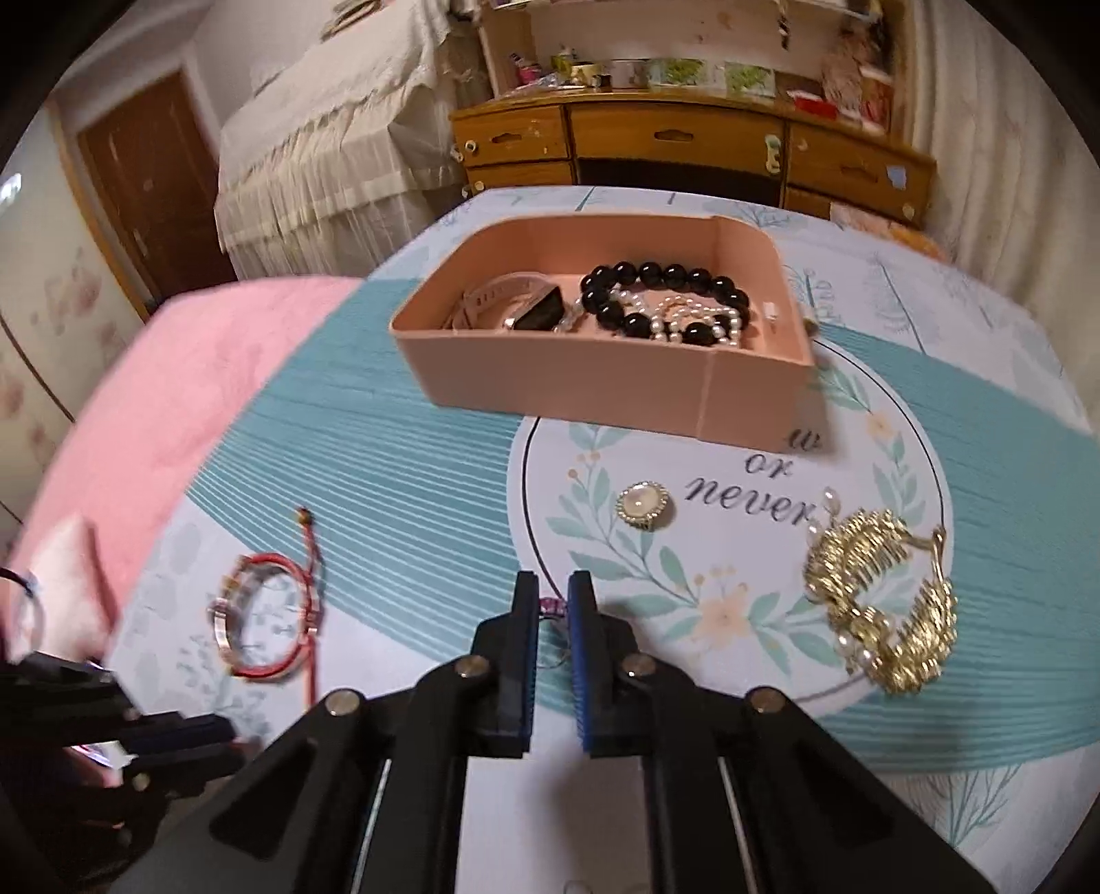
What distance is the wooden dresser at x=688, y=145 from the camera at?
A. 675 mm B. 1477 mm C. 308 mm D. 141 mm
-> A. 675 mm
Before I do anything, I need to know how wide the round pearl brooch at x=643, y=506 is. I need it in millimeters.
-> 18 mm
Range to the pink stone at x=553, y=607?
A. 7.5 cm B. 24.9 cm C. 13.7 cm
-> C. 13.7 cm
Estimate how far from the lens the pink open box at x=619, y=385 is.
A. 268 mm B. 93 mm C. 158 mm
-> C. 158 mm
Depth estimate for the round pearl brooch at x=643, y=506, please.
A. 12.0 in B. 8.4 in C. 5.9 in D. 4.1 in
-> C. 5.9 in
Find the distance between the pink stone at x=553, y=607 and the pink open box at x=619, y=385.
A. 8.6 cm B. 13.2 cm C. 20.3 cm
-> A. 8.6 cm
